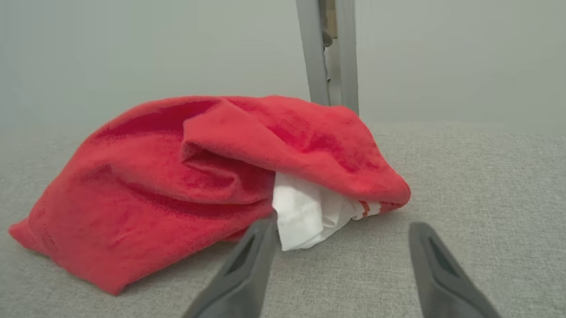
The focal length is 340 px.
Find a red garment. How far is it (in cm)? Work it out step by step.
Pixel: (162, 185)
Opposite edges: (174, 98), (218, 240)
Apparent size = √((218 - 174)² + (240 - 98)²) = 149 px
True size ≈ 8.3 cm
Depth = focal length · true size / apparent size = 340 · 8.3 / 149 = 18.9 cm
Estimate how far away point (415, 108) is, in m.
0.657
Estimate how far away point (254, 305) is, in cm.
8.8
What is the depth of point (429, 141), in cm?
33.0
